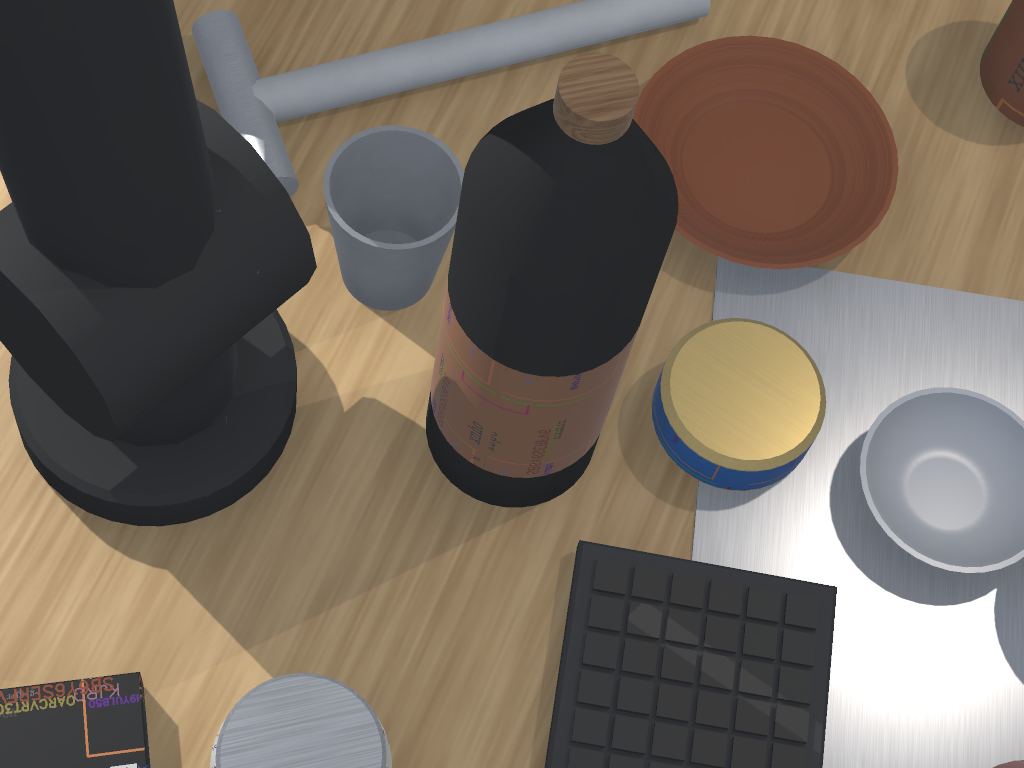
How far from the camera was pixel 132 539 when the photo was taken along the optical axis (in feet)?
3.04

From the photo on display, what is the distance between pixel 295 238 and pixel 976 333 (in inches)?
15.84

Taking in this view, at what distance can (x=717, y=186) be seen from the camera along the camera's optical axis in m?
1.04

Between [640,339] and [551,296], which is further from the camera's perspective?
[640,339]

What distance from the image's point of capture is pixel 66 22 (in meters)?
0.64

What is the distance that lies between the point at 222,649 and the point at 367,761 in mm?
144

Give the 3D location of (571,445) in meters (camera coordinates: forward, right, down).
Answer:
(0.897, 0.028, 0.029)

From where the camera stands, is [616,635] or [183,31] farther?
[183,31]

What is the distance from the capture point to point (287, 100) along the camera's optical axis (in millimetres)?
1016

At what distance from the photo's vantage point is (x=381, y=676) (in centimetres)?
91.1

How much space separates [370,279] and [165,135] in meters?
0.25

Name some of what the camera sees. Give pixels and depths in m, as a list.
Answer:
- can [738,404]: 0.951 m
- hammer [403,63]: 1.031 m

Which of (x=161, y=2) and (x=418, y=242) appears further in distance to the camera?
(x=418, y=242)

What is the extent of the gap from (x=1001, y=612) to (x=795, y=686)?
0.405ft

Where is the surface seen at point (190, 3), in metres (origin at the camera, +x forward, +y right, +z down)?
(1.063, -0.180, -0.213)

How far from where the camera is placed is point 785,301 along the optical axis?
101.9cm

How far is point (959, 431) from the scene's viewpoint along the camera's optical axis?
98.8 cm

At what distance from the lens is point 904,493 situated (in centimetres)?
97.4
